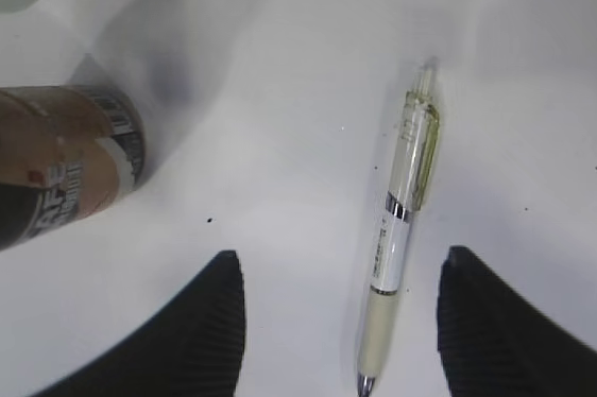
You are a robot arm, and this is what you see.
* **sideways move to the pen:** right: 2.9 centimetres
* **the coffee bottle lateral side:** left
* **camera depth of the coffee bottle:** 18.6 centimetres
